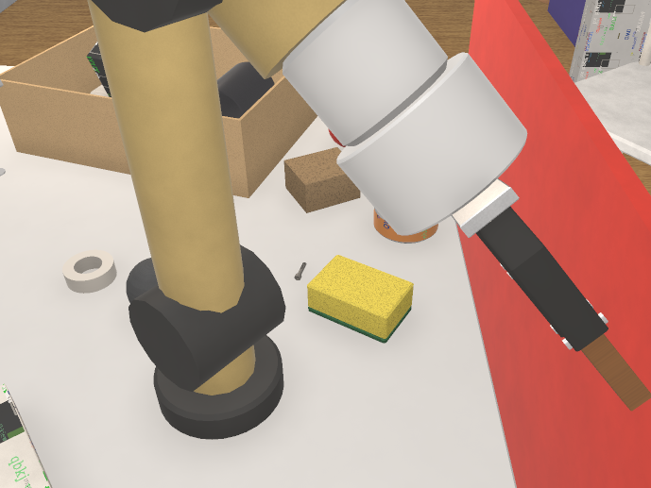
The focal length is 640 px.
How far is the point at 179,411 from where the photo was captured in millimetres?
568

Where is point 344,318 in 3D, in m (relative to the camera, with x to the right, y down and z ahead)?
(0.020, 0.080, 0.685)

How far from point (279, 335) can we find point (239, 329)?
0.506 ft

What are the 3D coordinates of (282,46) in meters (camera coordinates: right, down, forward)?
(-0.016, -0.073, 0.237)

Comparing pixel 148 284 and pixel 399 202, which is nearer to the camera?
pixel 399 202

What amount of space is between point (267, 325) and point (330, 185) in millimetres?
334

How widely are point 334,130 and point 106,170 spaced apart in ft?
2.54

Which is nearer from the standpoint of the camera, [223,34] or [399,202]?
[399,202]

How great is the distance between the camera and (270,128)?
91.9cm

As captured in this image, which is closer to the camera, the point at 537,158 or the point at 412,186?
the point at 412,186

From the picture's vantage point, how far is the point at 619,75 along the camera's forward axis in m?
1.60

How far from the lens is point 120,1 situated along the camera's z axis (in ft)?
0.80

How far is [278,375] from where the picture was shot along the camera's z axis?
0.60m

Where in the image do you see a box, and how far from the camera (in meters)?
(318, 180), 0.843 meters

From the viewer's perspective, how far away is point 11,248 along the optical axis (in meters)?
0.81

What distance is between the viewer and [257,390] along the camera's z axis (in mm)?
583

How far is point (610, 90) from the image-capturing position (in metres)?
1.53

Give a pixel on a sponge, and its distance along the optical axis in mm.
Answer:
(360,297), 672 mm

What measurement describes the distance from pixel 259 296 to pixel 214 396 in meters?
0.11
